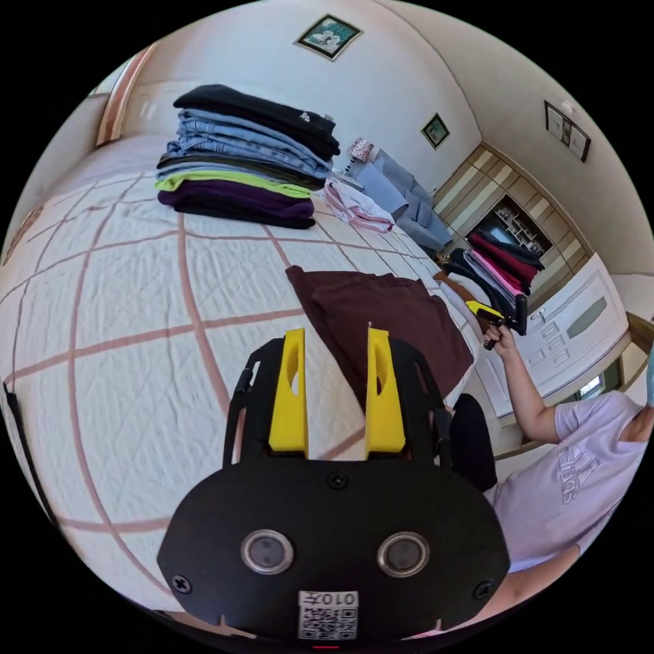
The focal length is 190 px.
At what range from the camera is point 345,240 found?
0.605 metres

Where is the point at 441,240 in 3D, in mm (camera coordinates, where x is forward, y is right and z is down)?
(3371, 2383, -1977)

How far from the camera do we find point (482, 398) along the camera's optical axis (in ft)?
6.702

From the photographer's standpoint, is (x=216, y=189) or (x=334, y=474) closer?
(x=334, y=474)

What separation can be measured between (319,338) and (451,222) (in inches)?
192.53

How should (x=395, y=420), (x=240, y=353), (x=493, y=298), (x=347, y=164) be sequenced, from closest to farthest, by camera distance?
1. (x=395, y=420)
2. (x=240, y=353)
3. (x=493, y=298)
4. (x=347, y=164)

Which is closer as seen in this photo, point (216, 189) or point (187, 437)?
point (187, 437)

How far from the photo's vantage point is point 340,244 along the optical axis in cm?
56.6

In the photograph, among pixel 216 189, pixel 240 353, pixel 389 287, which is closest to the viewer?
pixel 240 353

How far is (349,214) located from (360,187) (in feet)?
6.657

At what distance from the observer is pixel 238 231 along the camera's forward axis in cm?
37.8

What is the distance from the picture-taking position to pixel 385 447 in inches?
2.37

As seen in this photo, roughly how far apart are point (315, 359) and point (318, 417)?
0.089 m

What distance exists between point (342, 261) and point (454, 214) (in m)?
4.660

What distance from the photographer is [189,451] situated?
0.146m

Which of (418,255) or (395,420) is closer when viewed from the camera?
(395,420)

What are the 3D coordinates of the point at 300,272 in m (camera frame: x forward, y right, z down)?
(0.381, -0.060, -0.125)

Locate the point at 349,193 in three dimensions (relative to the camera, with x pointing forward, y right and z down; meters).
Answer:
(0.702, 0.091, -0.612)

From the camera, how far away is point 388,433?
0.211ft

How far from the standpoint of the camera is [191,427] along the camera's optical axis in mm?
161

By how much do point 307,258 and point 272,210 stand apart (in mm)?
189

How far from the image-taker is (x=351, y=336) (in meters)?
0.343

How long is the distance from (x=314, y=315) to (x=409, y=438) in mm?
293
